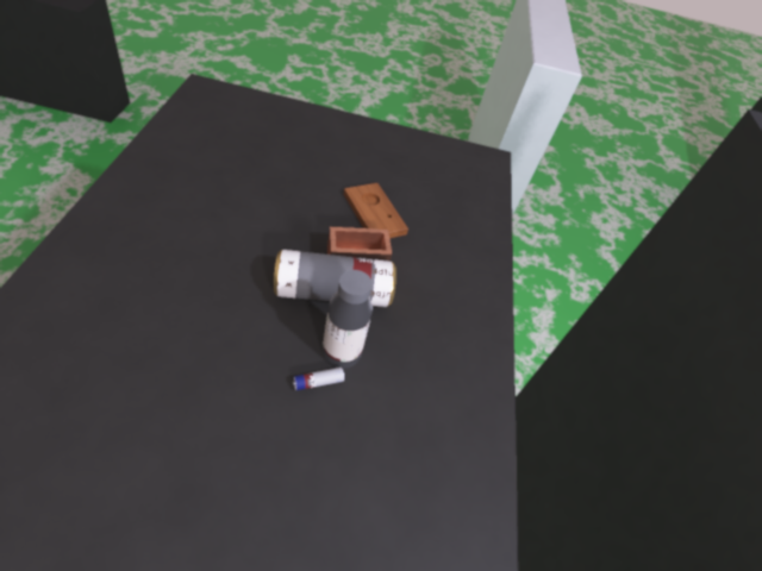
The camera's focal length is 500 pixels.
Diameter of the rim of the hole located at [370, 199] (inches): 1
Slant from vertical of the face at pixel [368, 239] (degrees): 0
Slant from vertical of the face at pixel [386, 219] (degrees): 89
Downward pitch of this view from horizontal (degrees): 49
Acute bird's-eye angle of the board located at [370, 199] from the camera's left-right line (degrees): 65
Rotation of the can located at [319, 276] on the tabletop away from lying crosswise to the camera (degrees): 0
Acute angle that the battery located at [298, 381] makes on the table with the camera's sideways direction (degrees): 17
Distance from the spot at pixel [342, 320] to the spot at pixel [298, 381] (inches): 3
